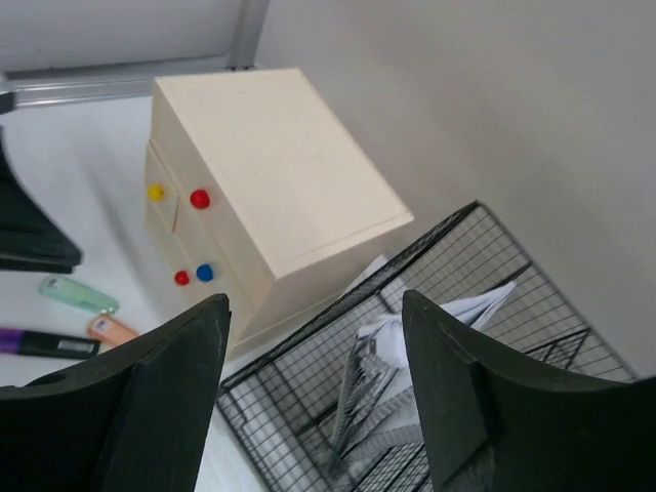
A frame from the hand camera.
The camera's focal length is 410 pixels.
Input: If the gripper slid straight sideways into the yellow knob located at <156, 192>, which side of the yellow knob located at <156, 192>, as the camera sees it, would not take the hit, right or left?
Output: left
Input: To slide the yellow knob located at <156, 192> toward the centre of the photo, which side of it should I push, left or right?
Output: left
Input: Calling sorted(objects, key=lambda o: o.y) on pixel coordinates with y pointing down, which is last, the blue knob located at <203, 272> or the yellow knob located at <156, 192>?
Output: the blue knob
